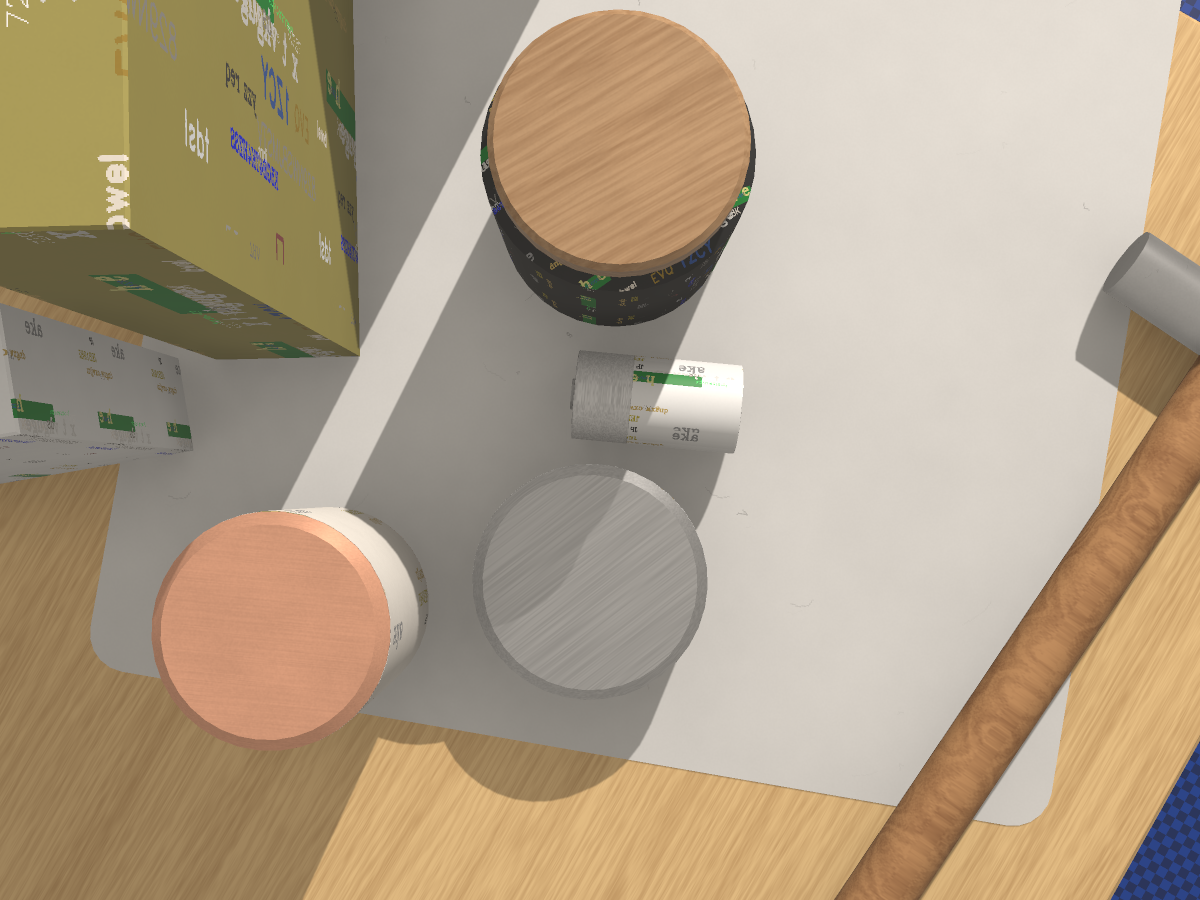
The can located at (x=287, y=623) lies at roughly 17.6 inches from the camera.
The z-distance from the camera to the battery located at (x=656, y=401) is 20.8 inches.
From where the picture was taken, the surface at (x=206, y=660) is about 17.6 inches away.
